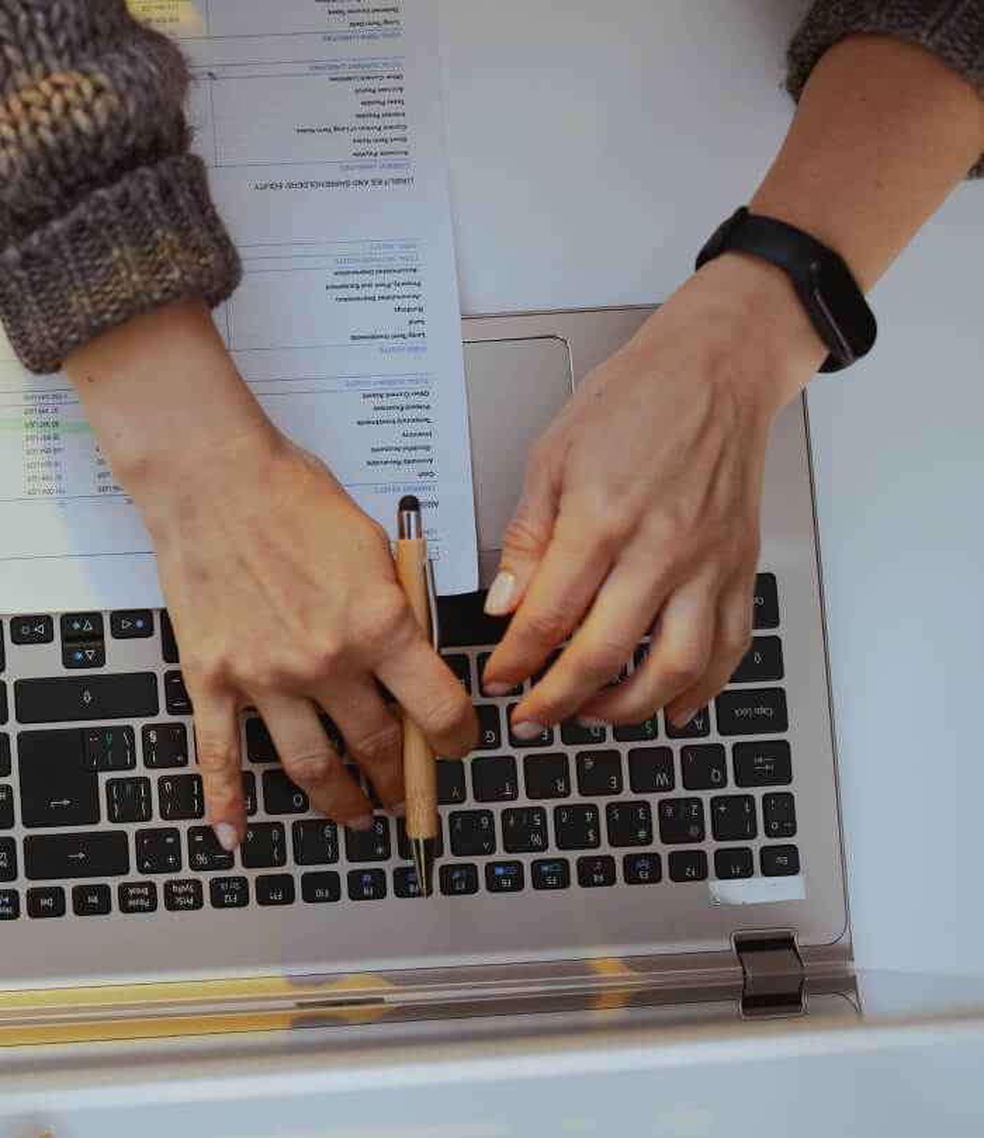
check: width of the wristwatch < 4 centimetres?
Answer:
yes
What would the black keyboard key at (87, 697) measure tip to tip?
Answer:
5.1 centimetres.
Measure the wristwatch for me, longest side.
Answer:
6.5 centimetres.
